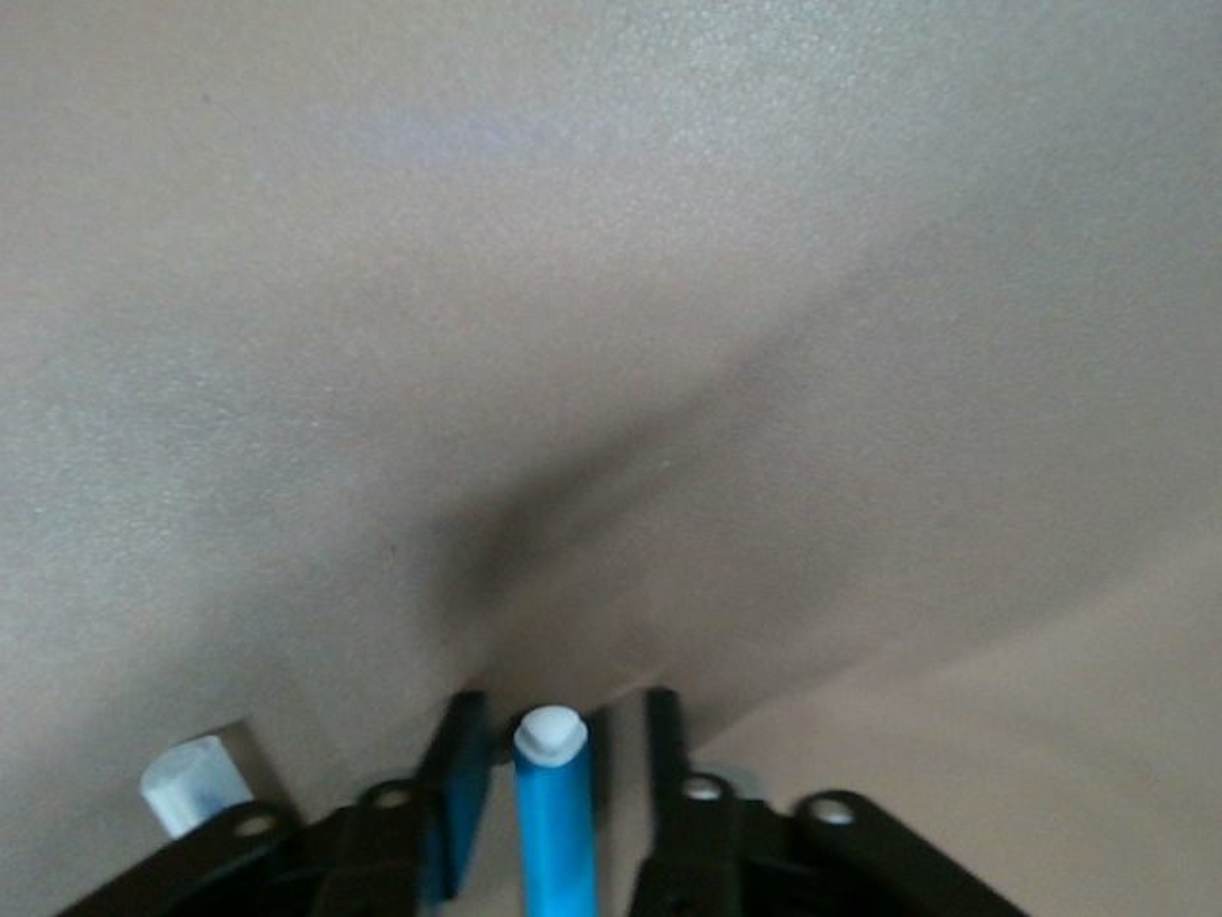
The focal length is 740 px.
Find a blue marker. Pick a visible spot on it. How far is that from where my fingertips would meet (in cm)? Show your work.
Where the fingertips would meet: at (566, 730), depth ≈ 16.4 cm
Blue marker: at (554, 822), depth ≈ 15.1 cm
Ahead = object depth − fingertip depth = 15.1 − 16.4 = -1.3 cm
Right of the fingertips ≈ -0.2 cm
Down from the fingertips ≈ 1.4 cm
Distance = √(ahead² + right² + down²) = √((-1.3)² + (-0.2)² + 1.4²) = 1.9 cm
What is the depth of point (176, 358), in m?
0.135
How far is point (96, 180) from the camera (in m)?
0.126
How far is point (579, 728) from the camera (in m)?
0.156
